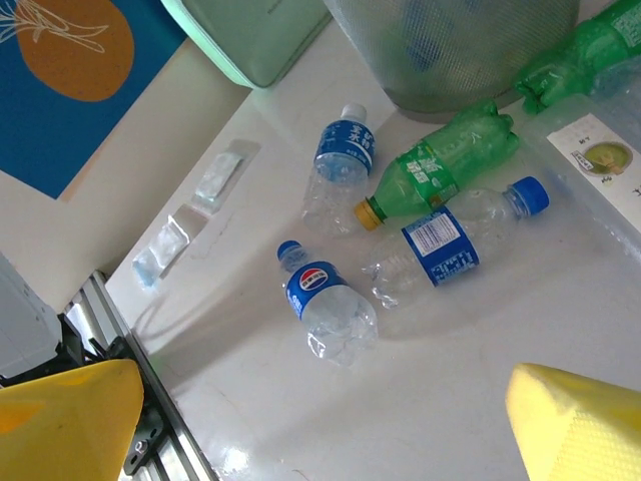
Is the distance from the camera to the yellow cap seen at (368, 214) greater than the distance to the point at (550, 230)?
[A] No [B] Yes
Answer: [B]
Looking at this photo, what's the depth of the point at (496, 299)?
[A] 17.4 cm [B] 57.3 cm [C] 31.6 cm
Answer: [C]
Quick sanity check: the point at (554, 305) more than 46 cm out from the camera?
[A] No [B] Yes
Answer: [A]
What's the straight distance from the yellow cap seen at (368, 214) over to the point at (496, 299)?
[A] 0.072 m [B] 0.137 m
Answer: [B]
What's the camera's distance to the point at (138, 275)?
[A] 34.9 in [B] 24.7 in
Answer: [B]
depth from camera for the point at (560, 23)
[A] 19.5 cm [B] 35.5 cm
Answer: [B]
